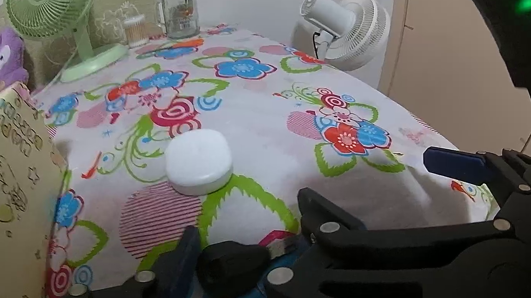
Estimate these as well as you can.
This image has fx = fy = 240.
### Which horizontal direction in the frame leads the cotton swab tub seen at (135, 31) to the black car key? Answer in JSON.
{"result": "right"}

### Is the white rounded case seen at (199, 161) narrow enough to fit between gripper fingers opened all the way to 2 cm? Answer in JSON.
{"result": false}

### If the cotton swab tub seen at (135, 31) had to go to where the white rounded case seen at (199, 161) is, what would the move be in the camera's left/right, up/down and forward/back directions? Give it in centimeters. Use signs: + is right and down and forward. Answer in JSON.
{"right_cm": 23.3, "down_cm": 32.4, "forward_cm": -29.4}

### The white rounded case seen at (199, 161) stays where it is. Does the black car key need to move up or down in the image to get there? Answer in JSON.
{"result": "up"}

### Using the cotton swab tub seen at (135, 31) as the baseline, is the black car key closer to the camera or farther from it? Answer in JSON.
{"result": "closer"}

